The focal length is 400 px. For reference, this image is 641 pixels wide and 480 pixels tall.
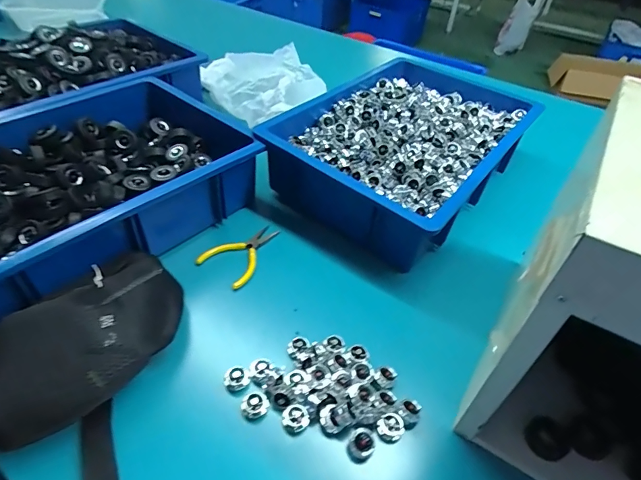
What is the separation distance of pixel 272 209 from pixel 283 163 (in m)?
0.10

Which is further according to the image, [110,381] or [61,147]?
[61,147]

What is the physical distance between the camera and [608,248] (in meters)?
0.23

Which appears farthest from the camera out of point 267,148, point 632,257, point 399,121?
point 399,121

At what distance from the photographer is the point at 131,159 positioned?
0.63m

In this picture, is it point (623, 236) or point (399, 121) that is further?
point (399, 121)

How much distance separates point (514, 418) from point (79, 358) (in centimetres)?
43.5

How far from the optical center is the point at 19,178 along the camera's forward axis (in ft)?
1.78

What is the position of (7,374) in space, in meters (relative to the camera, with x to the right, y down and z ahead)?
(-0.266, 0.114, 0.339)

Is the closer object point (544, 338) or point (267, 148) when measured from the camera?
point (544, 338)

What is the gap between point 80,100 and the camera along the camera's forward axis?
2.084ft

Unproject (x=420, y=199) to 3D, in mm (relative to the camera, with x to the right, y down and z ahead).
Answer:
(145, -60, 583)

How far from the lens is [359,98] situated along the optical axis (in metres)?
0.72

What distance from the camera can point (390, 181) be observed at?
618 mm

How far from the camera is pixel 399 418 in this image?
1.340 ft

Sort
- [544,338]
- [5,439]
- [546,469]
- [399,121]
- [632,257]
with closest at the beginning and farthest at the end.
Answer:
[632,257] → [544,338] → [5,439] → [546,469] → [399,121]

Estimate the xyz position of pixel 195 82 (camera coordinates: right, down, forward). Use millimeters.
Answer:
(-264, -332, 843)

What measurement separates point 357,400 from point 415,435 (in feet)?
0.23

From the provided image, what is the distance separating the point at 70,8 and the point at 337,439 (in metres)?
1.26

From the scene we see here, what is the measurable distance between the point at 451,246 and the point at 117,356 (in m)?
0.47

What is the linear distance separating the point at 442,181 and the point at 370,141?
140 mm

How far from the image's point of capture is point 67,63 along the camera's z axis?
685 mm

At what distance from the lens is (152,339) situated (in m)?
0.43
